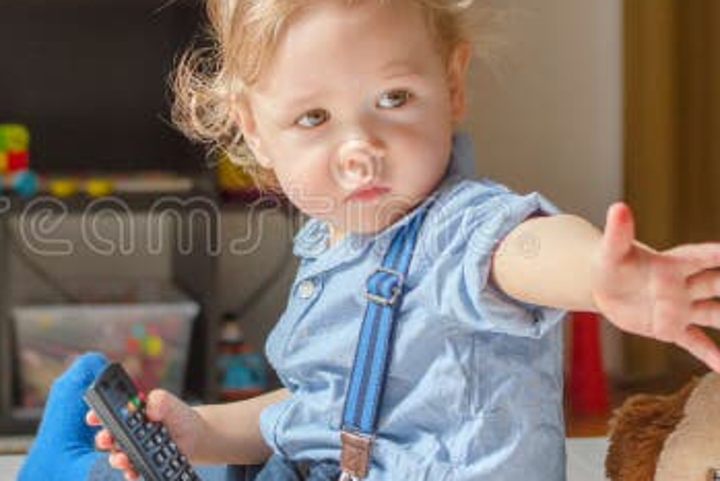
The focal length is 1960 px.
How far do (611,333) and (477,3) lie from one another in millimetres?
2305

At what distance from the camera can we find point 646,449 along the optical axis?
148cm

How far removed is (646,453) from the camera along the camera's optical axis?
1.48m

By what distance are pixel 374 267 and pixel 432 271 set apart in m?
0.08

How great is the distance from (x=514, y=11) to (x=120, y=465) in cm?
226

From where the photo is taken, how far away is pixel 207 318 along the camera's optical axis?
323 cm

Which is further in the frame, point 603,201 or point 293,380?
point 603,201

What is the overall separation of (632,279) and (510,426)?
25 cm

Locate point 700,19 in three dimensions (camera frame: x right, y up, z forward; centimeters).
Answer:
(65, 42, 380)

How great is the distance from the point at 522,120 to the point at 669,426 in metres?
2.23

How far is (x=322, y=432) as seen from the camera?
1.49 m

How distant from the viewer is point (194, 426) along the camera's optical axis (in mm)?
1589

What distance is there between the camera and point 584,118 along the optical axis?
3.72 meters

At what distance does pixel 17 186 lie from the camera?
317 centimetres

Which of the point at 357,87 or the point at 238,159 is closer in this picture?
the point at 357,87

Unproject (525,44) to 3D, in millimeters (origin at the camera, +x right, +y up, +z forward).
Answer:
(305, 364, 3659)

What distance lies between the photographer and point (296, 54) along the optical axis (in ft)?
4.69

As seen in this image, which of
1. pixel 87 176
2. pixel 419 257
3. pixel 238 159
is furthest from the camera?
pixel 87 176

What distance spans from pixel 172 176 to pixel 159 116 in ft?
0.35

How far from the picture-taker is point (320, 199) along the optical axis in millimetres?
1468

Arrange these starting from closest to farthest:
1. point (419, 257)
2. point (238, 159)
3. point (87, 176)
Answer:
point (419, 257)
point (238, 159)
point (87, 176)

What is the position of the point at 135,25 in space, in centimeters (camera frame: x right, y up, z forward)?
(-40, 39, 350)

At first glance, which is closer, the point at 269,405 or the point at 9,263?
the point at 269,405
